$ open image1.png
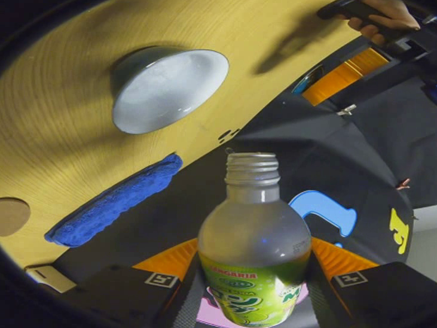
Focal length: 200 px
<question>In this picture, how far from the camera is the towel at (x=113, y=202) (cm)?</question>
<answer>31.6 cm or so.</answer>
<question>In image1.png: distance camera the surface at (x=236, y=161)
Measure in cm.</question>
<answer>9.3 cm from the camera.</answer>
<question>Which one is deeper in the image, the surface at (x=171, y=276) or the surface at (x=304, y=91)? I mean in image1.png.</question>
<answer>The surface at (x=304, y=91) is further.</answer>
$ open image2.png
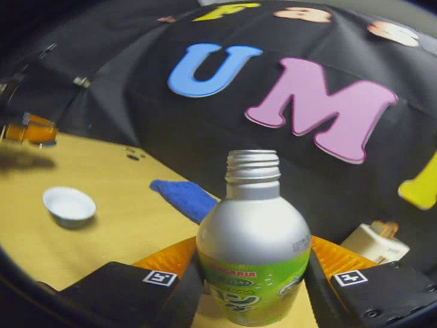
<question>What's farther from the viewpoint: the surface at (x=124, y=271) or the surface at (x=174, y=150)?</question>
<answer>I'd go with the surface at (x=174, y=150).</answer>
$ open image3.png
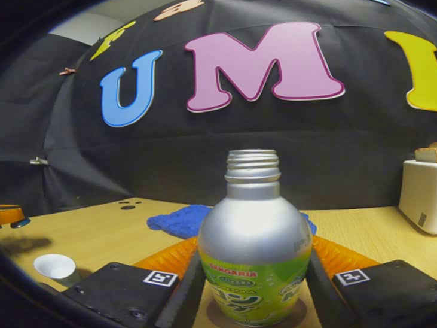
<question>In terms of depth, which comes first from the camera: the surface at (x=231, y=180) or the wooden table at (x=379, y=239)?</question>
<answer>The nearer one is the surface at (x=231, y=180).</answer>
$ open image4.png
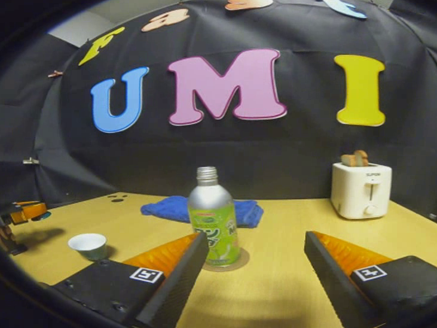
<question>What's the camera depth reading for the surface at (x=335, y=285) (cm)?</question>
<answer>Approximately 6.5 cm.</answer>
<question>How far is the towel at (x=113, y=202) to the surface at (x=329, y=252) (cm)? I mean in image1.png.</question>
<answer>Straight line: 35.1 cm.</answer>
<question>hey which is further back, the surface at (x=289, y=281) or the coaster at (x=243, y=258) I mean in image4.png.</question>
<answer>Looks like the coaster at (x=243, y=258).</answer>
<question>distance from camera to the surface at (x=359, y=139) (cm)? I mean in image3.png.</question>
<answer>Depth: 31.3 cm.</answer>
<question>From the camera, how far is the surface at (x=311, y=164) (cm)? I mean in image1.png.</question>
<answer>Somewhere near 56.6 cm.</answer>
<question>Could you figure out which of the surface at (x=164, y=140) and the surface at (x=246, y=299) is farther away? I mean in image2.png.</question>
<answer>It's the surface at (x=164, y=140).</answer>
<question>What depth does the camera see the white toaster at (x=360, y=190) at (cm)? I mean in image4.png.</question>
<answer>Close to 31.9 cm.</answer>
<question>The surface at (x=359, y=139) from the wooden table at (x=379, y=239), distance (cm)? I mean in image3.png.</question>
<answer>Straight line: 23.3 cm.</answer>
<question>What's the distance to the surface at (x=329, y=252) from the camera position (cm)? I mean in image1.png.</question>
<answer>Estimated at 8.6 cm.</answer>
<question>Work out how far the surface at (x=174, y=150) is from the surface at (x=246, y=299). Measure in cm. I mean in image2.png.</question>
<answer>About 65.8 cm apart.</answer>
